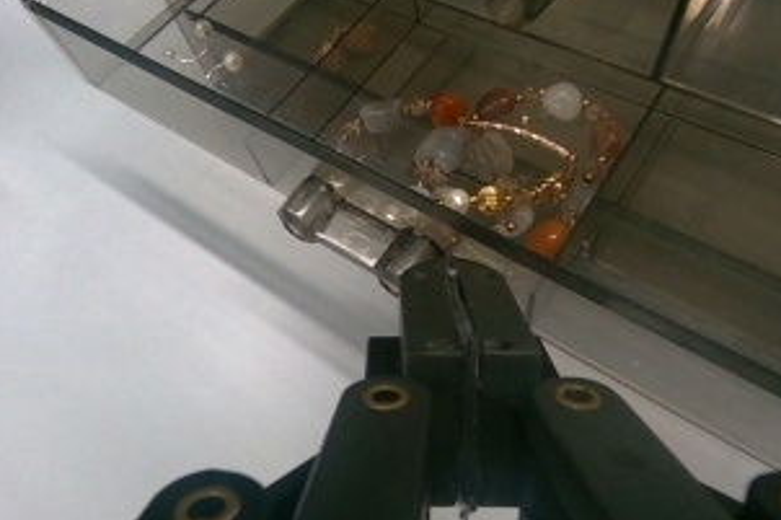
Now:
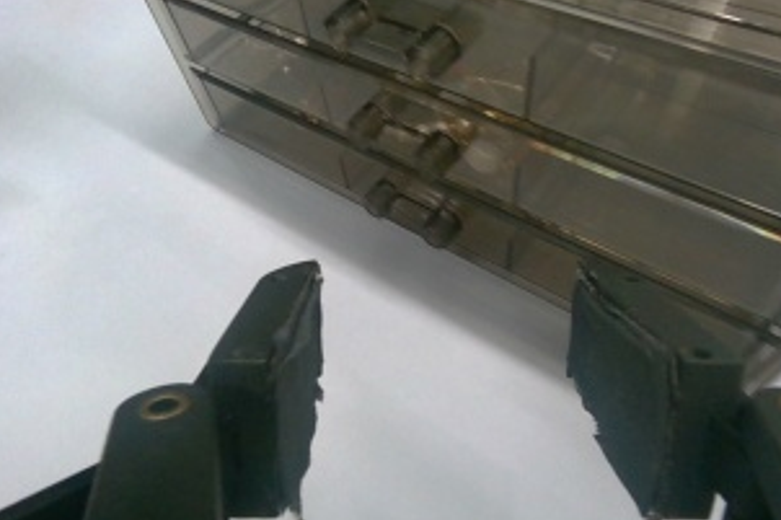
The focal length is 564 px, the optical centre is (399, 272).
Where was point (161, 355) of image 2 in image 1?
[171, 386]
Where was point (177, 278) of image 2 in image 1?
[185, 289]
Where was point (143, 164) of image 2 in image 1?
[140, 149]
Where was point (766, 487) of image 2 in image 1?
on the gripper
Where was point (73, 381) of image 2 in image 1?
[72, 418]
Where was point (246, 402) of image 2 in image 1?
on the gripper
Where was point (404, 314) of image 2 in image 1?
hidden
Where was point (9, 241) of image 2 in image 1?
out of view
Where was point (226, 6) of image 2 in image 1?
out of view
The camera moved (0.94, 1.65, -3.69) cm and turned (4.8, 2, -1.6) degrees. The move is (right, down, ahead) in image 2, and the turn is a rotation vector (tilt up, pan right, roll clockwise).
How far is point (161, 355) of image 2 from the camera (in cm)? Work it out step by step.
Same point in image 1: (171, 386)
Lens distortion: small
Without the rotation = (171, 386) rotated by (-4.8, -2, 1.6) degrees = (139, 431)
Shift in y = 431 - 355 = 76 px
Pixels from centre = 431 - 272 = 159 px
Depth = (focal length * move down - pixels from centre * move ahead) / shift = (564 * 1.65 - 159 * (-3.69)) / 76 = (930.6 - (-586.71)) / 76 = 1517.31 / 76 = 20.0 cm
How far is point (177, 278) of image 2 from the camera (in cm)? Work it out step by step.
Same point in image 1: (185, 289)
Lens distortion: small
Without the rotation = (185, 289) rotated by (-4.8, -2, 1.6) degrees = (160, 331)
Shift in y = 331 - 278 = 53 px
Pixels from centre = 331 - 272 = 59 px
Depth = (focal length * move down - pixels from centre * move ahead) / shift = (564 * 1.65 - 59 * (-3.69)) / 53 = (930.6 - (-217.71)) / 53 = 1148.31 / 53 = 21.7 cm
